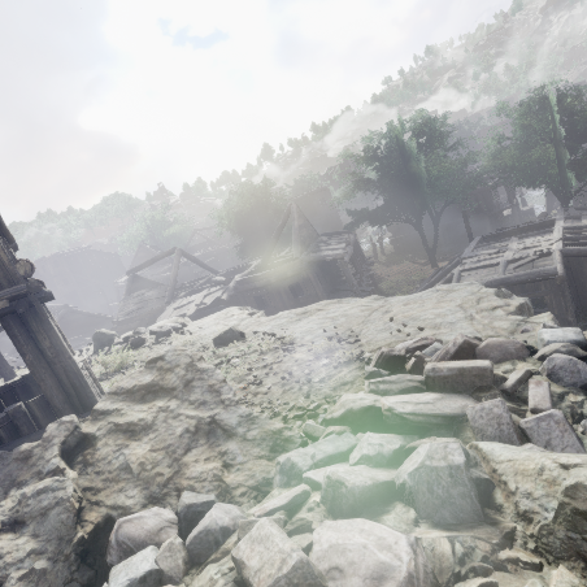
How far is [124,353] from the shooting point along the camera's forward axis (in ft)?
40.0

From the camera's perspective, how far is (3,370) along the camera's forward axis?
1610cm

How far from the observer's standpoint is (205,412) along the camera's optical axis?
190 inches

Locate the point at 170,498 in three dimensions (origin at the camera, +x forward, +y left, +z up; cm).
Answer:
(405, 121, -203)

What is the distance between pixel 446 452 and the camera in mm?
3038

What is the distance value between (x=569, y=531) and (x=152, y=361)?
4.98m

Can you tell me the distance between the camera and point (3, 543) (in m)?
4.16

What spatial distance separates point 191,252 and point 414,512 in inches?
2462

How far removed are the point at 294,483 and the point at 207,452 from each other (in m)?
1.15

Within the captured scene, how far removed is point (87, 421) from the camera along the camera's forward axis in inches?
214

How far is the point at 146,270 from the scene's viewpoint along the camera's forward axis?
50619 millimetres

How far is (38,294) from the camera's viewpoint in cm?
710

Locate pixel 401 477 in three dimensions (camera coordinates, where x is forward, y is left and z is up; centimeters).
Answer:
(305, -81, -137)

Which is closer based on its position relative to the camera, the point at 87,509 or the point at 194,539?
the point at 194,539

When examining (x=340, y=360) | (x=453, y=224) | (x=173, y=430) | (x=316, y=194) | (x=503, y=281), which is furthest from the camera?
(x=316, y=194)

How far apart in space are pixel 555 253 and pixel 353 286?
1000 cm

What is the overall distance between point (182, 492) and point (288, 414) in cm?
200

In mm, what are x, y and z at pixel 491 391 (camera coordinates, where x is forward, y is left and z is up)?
(4031, -1934, -964)

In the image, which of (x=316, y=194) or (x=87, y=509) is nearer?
(x=87, y=509)

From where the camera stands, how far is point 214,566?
2927mm

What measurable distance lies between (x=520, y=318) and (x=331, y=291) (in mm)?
21189

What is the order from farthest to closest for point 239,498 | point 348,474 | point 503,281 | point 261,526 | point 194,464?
point 503,281
point 194,464
point 239,498
point 348,474
point 261,526

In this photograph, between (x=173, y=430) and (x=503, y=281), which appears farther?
(x=503, y=281)
